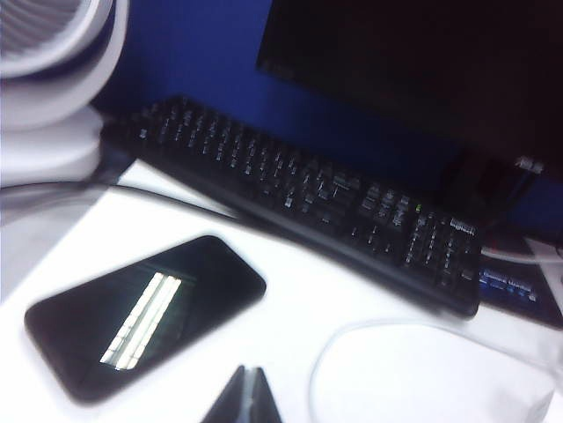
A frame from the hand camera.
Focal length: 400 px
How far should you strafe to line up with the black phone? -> 9.8 centimeters to the left
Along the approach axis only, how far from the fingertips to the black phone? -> 15.3 centimeters
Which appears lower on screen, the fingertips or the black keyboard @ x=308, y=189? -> the fingertips
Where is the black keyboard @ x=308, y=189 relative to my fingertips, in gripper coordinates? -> 2.8 centimeters to the right; 11.7 centimeters down; 34.6 centimeters forward
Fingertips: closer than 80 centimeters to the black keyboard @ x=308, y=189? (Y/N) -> Y
